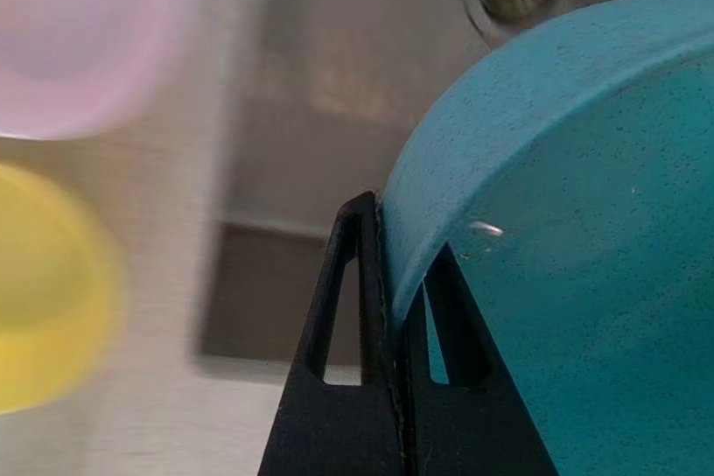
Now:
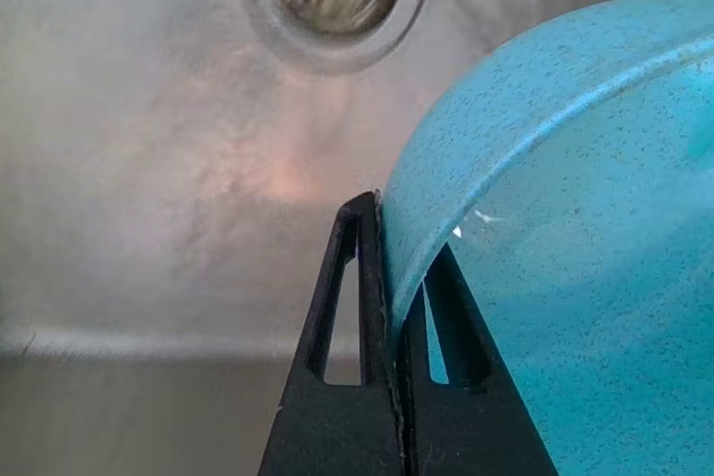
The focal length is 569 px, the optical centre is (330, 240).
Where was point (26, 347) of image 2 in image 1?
[271, 225]
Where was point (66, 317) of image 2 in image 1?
[298, 207]
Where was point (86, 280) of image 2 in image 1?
[317, 181]
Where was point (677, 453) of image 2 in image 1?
moved
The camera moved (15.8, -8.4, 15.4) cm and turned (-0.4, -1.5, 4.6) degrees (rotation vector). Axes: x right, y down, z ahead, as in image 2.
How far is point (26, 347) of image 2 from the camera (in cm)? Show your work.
Same point in image 1: (271, 225)
Lens distortion: small
Corrected for the turn = (271, 225) rotated by (0.4, 1.5, -4.6) degrees = (285, 225)
Parallax in x = 285 − 26 = 259 px
Pixels from centre = 285 − 330 = -45 px
Depth = (focal length × move right − pixels from centre × move ahead) / parallax = (569 × 15.8 − (-45) × 15.4) / 259 = (8990.2 − (-693)) / 259 = 9683.2 / 259 = 37.4 cm
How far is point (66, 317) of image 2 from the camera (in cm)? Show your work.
Same point in image 1: (298, 207)
Lens distortion: small
Corrected for the turn = (298, 207) rotated by (0.4, 1.5, -4.6) degrees = (310, 205)
Parallax in x = 310 − 66 = 244 px
Pixels from centre = 310 − 330 = -20 px
Depth = (focal length × move right − pixels from centre × move ahead) / parallax = (569 × 15.8 − (-20) × 15.4) / 244 = (8990.2 − (-308)) / 244 = 9298.2 / 244 = 38.1 cm
